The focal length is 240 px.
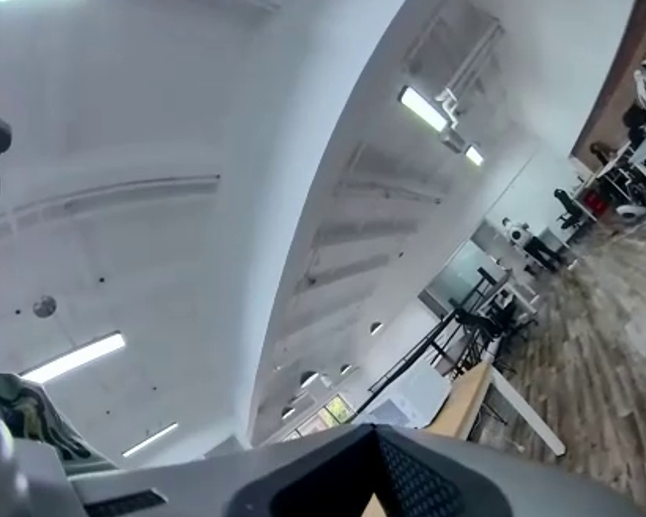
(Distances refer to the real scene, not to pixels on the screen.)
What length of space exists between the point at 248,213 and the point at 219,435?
5.204 m

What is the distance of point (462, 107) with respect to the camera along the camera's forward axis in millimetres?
2939

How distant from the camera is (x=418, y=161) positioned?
438.6 centimetres

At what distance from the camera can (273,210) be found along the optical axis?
5.992 ft

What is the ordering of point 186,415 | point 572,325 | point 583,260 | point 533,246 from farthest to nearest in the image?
point 186,415 > point 533,246 > point 583,260 > point 572,325

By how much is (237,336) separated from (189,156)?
2.123 m

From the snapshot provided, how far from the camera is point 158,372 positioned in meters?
3.807

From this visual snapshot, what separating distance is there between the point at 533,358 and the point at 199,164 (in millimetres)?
3912

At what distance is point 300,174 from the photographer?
5.086ft

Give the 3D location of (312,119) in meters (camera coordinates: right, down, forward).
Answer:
(-0.085, -0.831, 1.405)

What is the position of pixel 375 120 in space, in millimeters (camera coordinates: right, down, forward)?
(641, -1917, 3136)

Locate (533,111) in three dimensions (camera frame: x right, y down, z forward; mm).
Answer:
(3642, -3047, 3206)

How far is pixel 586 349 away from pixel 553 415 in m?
0.695

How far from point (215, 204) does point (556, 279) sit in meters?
5.248

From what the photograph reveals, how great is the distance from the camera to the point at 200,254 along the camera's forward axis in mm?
3093

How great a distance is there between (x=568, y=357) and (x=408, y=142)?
3844 millimetres

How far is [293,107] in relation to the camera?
1506 mm

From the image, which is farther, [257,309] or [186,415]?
[186,415]

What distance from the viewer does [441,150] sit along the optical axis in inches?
177.25

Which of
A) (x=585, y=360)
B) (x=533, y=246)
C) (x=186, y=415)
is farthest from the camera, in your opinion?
(x=186, y=415)

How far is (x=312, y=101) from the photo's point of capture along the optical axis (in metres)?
1.388

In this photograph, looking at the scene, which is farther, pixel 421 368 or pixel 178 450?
pixel 178 450

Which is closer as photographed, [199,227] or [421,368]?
[421,368]
